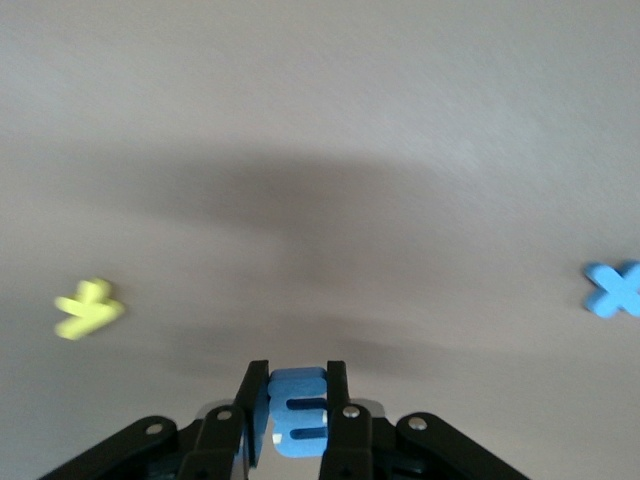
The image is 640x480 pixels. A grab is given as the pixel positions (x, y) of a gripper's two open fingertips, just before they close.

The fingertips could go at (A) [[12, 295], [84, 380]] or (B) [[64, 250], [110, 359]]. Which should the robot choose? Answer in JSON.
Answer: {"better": "B", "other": "misses"}

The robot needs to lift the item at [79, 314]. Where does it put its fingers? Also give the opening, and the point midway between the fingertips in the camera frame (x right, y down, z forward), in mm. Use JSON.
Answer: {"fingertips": [[65, 271], [110, 340]], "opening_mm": 44, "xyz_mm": [-126, 35, 207]}

